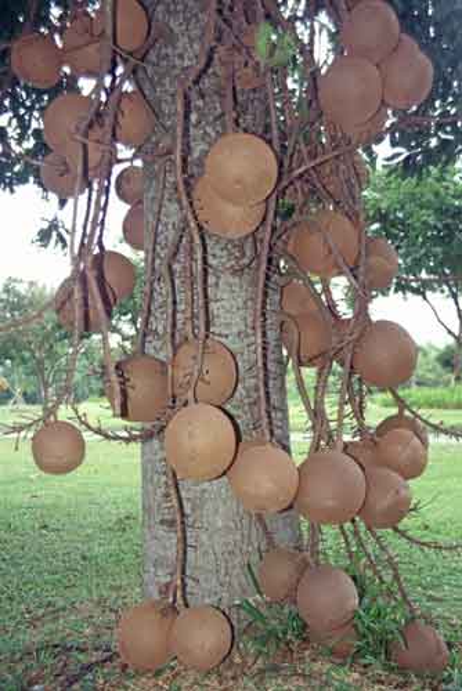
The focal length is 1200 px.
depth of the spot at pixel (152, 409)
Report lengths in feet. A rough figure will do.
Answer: 11 feet
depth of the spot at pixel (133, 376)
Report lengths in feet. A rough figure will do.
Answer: 11 feet
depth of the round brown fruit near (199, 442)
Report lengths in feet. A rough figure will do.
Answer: 10 feet
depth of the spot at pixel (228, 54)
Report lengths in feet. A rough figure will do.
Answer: 12 feet
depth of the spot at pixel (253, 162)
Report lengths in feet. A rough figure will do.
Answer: 10 feet
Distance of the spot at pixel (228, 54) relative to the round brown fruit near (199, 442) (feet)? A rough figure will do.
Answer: 4 feet
